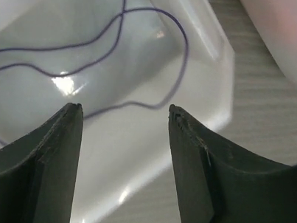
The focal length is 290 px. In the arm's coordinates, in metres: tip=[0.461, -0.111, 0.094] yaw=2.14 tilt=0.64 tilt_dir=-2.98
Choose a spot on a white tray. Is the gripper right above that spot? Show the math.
White tray: pixel (219, 55)
Going straight down, the gripper lands at: (98, 73)
Gap right in the image ~ 0.070 m
Gap up in the image ~ 0.020 m
Image right, in the arm's axes = (cos(yaw), sin(yaw)) = (cos(2.14), sin(2.14)) = (-0.539, 0.842)
Image up, in the arm's axes = (-sin(yaw), cos(yaw)) = (-0.842, -0.539)
Move = gap right * image right + gap up * image up = 0.070 * (-0.539, 0.842) + 0.020 * (-0.842, -0.539) = (-0.055, 0.048) m
Target = tip + move = (0.461, -0.111) + (-0.055, 0.048) = (0.406, -0.063) m
Length of the move = sqrt((-0.055)**2 + 0.048**2) = 0.073 m
Lined up (within 0.02 m)? 0.073 >= 0.02, so no
